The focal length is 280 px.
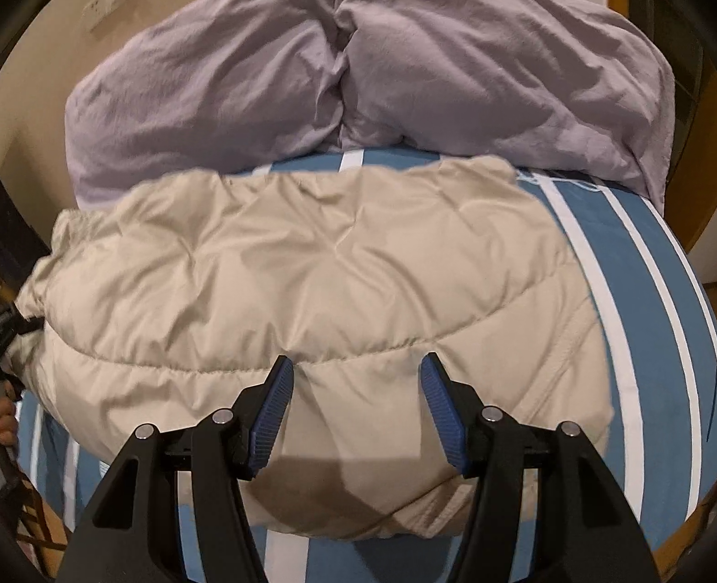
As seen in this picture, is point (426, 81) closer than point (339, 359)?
No

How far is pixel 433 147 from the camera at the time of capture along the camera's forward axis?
309 mm

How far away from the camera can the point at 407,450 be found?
0.339 feet

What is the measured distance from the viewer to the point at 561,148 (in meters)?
0.251

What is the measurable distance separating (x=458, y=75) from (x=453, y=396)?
32.7 cm

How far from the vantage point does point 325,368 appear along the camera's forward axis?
0.126 m

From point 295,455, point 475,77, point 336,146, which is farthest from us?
point 336,146

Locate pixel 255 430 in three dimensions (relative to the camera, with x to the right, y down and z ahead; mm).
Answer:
(-29, 39, 68)

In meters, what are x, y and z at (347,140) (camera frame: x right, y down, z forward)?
(-0.013, -0.191, 0.317)

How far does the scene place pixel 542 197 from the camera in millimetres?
253

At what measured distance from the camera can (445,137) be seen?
0.958 feet

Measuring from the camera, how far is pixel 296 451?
103 millimetres

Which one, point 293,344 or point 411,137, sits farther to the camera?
point 411,137

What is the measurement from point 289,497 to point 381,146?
1.196 feet

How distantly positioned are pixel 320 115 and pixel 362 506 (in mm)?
396

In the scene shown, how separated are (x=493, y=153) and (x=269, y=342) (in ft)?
1.084

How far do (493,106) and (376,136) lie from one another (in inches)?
6.11

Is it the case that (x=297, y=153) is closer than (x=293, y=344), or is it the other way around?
(x=293, y=344)

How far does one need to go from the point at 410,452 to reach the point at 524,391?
0.206 ft

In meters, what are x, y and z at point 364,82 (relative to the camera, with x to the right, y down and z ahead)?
(0.009, -0.251, 0.267)

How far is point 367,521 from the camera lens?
8.7 centimetres

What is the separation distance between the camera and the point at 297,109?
312 millimetres

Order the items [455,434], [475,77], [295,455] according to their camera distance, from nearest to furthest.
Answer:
[455,434] < [295,455] < [475,77]
